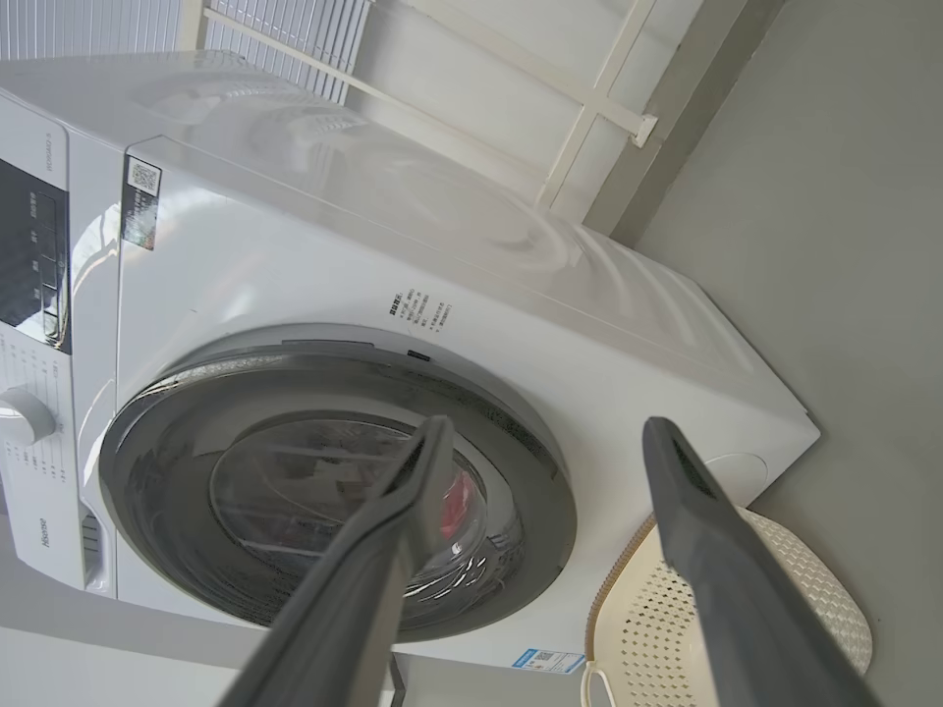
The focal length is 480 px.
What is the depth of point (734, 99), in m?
1.039
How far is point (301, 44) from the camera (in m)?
1.143
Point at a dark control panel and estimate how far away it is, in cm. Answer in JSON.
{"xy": [17, 256], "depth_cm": 36.8}
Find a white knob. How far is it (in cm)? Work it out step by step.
Location: (22, 415)
Edge pixels: (8, 390), (34, 442)
Apparent size = sqrt((34 - 8)**2 + (442 - 390)**2) = 58 px
Actual size ~ 5.5 cm
Depth = focal length * actual size / apparent size = 480 * 5.5 / 58 = 45.5 cm
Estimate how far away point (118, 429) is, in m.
0.412
